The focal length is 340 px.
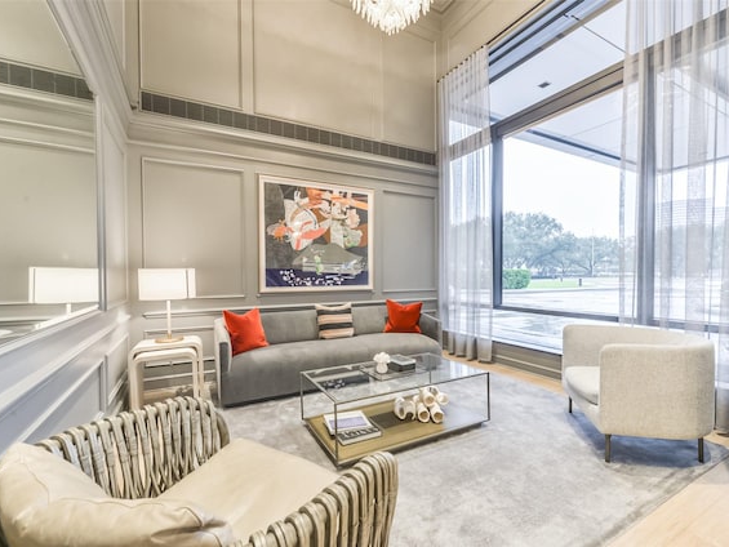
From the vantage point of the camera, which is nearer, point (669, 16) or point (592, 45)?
point (669, 16)

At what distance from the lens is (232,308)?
357cm

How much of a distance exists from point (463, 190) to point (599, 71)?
171cm

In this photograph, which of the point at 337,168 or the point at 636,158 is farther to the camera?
the point at 337,168

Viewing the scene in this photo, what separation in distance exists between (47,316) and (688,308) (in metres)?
3.79

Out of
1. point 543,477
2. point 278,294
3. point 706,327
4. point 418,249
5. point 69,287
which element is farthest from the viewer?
point 418,249

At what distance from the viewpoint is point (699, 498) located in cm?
170

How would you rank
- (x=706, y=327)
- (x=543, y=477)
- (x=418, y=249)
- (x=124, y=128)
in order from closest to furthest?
1. (x=543, y=477)
2. (x=706, y=327)
3. (x=124, y=128)
4. (x=418, y=249)

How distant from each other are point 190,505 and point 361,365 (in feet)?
7.46

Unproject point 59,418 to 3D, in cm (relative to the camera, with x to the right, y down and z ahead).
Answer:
(-128, 61, 138)

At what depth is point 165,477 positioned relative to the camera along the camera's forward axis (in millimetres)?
1182

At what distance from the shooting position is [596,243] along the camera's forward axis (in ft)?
11.2

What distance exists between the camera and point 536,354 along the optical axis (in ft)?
12.3

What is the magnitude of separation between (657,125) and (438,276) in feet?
9.12

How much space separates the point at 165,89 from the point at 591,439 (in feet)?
15.2

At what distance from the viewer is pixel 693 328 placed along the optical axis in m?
2.48

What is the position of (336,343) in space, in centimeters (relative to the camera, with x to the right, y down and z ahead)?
(-30, 71, 341)

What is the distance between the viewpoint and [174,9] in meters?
3.26

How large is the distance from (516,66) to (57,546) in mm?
5032

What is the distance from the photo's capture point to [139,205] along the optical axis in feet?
10.3

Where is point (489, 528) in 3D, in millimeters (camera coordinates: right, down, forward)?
(544, 1115, 1485)

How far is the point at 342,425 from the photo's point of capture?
2188mm

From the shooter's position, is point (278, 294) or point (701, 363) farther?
point (278, 294)
